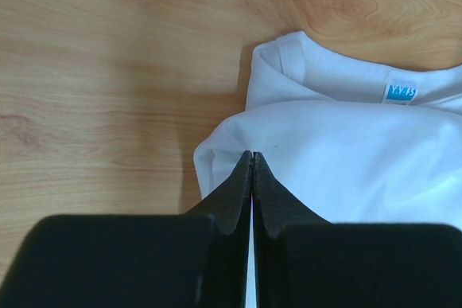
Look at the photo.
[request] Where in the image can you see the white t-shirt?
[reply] (352,157)
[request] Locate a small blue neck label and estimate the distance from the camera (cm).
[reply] (400,92), 21.5cm
